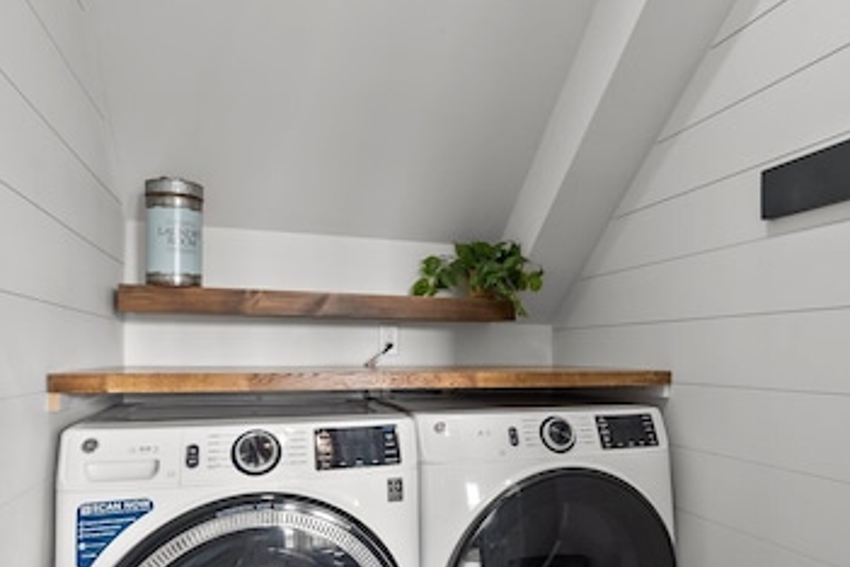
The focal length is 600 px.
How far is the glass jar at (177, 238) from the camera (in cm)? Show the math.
Edges: (173, 177), (173, 287)
Physical size ≈ 30.8 cm
Size in pixels = 287 - 177 = 110 px
Distance = focal length × physical size / size in pixels = 600 × 30.8 / 110 = 168.0 cm
